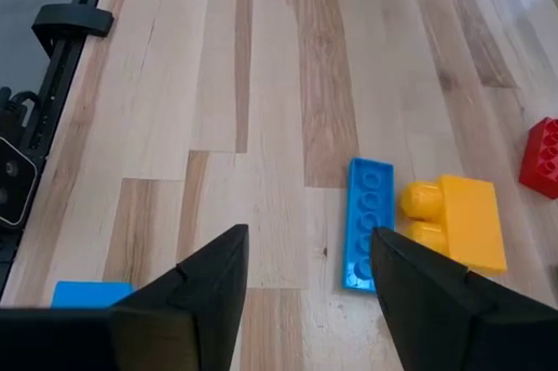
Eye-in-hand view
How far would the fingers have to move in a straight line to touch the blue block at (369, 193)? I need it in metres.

Distance is 0.155 m.

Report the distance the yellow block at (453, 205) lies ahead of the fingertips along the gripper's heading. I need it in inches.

It's 4.7 in.

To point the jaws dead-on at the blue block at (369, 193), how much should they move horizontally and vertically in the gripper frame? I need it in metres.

In the end effector's frame, pointing the fingers straight at the blue block at (369, 193) calls for a shift of 0.056 m right and 0.043 m down.

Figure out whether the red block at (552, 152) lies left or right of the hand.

The red block at (552, 152)? right.

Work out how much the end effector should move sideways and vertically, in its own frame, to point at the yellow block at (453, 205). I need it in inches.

The gripper should go 4.3 in right and 1.7 in down.

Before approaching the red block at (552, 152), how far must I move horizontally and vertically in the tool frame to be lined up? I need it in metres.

The in-plane displacement from the gripper axis to the red block at (552, 152) amounts to 0.213 m right and 0.024 m down.

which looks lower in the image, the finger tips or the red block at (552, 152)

The finger tips are lower in the image.

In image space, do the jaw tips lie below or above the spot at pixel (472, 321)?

The jaw tips appear above the spot at pixel (472, 321) in the photo.

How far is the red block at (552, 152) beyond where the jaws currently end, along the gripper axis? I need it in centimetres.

17.8 cm along the approach axis.

